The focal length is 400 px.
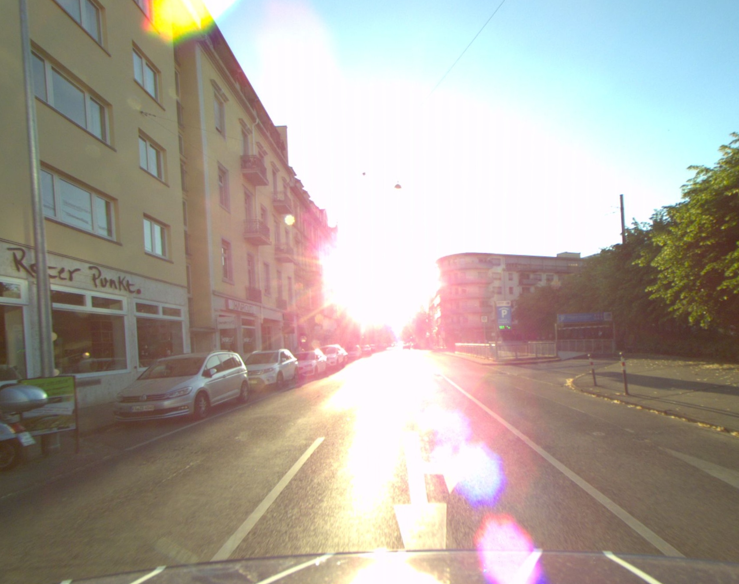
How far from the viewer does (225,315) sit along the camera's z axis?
22518 mm

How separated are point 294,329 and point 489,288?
181 feet

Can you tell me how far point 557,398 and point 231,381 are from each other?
29.5 ft

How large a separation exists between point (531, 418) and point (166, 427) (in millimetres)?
8248

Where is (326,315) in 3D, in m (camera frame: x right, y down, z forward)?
(-5.11, 3.04, 49.80)

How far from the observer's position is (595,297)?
33202 mm

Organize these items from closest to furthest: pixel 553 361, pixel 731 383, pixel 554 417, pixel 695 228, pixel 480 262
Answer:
pixel 554 417
pixel 731 383
pixel 695 228
pixel 553 361
pixel 480 262

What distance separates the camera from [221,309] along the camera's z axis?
21.8 meters

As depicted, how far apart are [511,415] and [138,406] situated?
802cm

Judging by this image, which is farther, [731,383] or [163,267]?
[163,267]

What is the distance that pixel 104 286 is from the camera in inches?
532

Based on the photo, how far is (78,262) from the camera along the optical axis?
12710 millimetres

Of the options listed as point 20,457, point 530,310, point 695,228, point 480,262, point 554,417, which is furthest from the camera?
point 480,262

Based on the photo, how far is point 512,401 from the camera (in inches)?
385

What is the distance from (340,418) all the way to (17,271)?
8.77 meters

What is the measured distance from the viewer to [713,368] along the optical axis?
13543mm

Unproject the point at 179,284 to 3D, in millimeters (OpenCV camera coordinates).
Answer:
(-7956, -176, 17896)

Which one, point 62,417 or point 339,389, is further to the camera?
point 339,389

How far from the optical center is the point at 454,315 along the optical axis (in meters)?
78.0

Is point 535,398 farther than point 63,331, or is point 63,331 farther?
point 63,331

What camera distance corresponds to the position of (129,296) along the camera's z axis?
14663 mm

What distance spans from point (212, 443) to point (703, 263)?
1761 cm

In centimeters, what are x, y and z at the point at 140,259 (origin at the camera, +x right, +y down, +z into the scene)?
(-821, -104, 1555)
